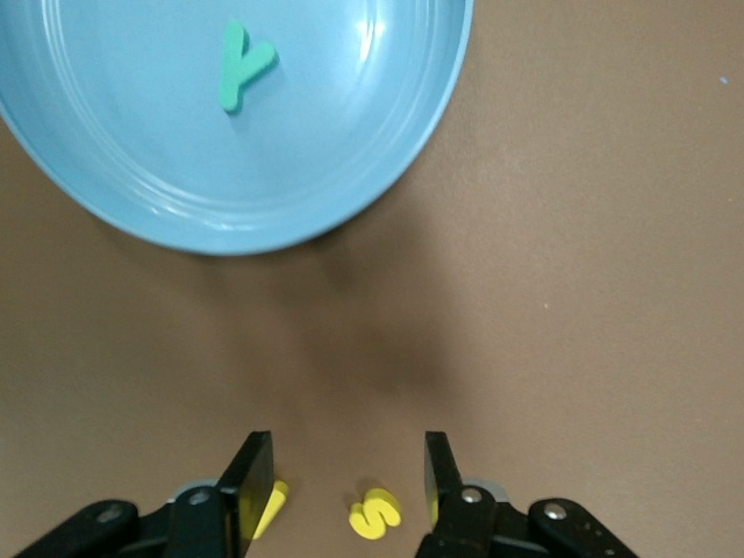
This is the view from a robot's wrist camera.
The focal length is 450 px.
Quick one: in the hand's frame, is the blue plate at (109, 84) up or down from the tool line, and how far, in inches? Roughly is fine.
up 6 inches
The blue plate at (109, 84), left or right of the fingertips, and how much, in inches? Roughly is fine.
left 4 inches
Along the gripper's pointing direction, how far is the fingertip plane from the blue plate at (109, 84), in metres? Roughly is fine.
0.04 metres
